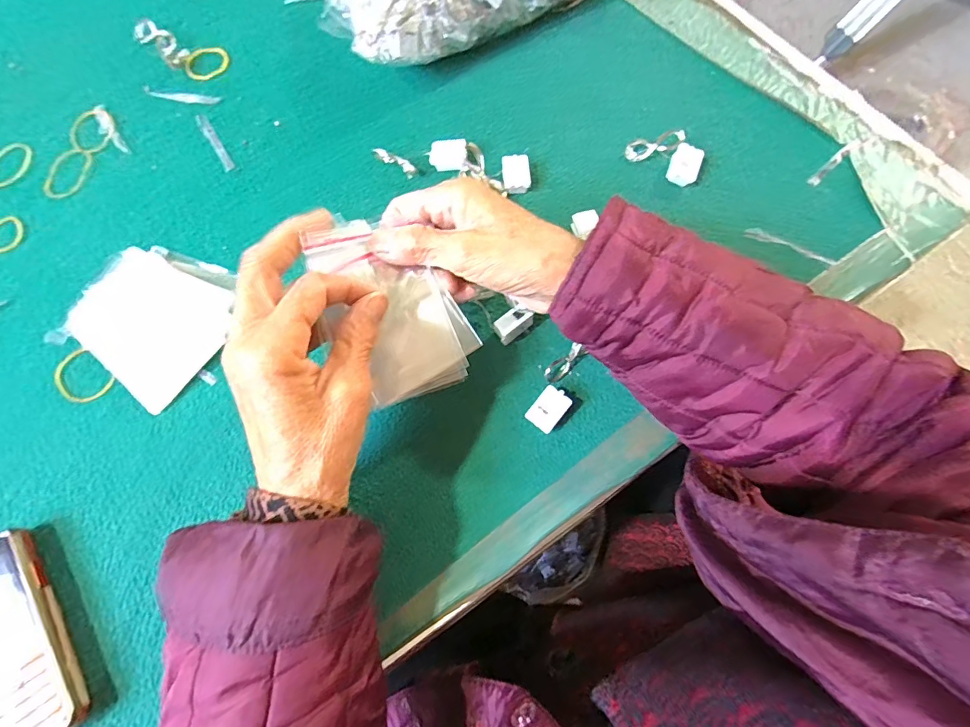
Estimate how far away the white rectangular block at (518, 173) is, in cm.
35.6
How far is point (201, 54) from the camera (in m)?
0.413
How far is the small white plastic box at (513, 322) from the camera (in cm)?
31.8
